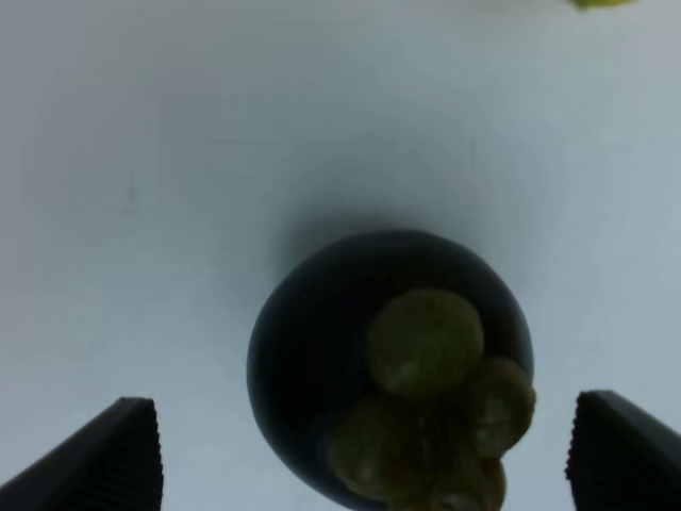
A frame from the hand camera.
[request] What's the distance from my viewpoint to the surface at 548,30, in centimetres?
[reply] 15.6
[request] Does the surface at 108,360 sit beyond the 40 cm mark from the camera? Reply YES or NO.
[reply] NO.
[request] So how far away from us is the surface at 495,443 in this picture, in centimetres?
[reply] 11.8
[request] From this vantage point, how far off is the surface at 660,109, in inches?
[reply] 6.5
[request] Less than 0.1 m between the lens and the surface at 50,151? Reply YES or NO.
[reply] NO.
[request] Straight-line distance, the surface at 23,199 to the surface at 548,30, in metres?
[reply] 0.132
